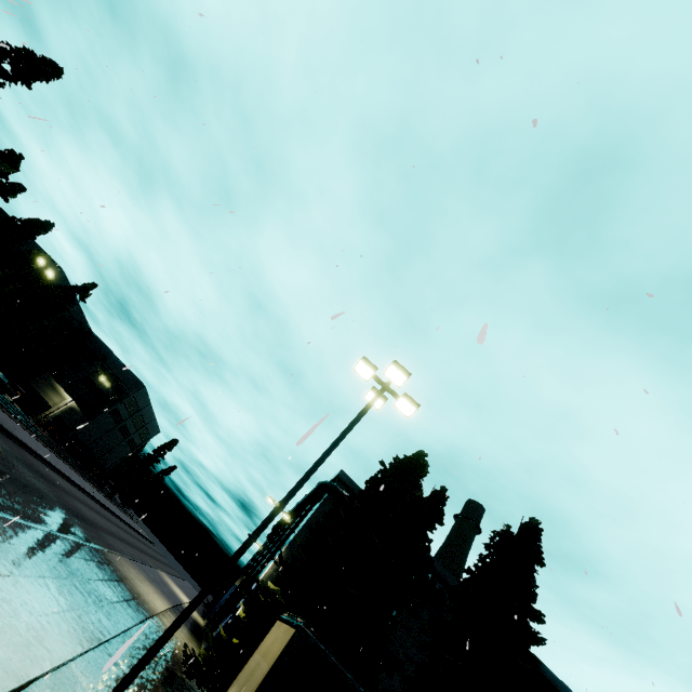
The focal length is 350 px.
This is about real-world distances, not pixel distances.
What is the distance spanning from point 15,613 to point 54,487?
24.1 m

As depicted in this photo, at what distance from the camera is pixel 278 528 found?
51.8m

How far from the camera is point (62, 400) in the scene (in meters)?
51.7

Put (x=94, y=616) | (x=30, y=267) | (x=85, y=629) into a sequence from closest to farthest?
(x=85, y=629), (x=94, y=616), (x=30, y=267)

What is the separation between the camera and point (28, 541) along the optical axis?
11312mm

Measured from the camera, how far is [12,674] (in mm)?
5812

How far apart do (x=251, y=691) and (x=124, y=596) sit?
16133mm

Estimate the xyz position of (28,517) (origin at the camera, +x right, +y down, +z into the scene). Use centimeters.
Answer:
(-1336, 722, 1457)

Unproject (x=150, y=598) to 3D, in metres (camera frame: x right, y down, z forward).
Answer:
(-12.81, 16.57, 22.70)

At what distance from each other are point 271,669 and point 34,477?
82.1ft

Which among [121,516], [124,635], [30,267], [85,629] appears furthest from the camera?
[121,516]

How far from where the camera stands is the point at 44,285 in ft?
136

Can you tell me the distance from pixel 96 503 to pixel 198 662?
37465 mm

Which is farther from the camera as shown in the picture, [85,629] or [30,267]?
[30,267]

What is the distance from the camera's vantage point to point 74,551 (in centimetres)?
1514

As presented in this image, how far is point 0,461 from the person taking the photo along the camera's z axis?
1777cm

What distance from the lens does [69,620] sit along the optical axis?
9398 millimetres

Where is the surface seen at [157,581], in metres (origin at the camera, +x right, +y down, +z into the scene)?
(-17.79, 22.17, 32.62)

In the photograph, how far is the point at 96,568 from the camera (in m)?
16.4

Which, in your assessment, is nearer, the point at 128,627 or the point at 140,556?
the point at 128,627

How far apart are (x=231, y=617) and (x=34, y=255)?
53298mm

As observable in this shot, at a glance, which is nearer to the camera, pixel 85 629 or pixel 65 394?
pixel 85 629

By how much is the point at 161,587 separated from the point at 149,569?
4.07m
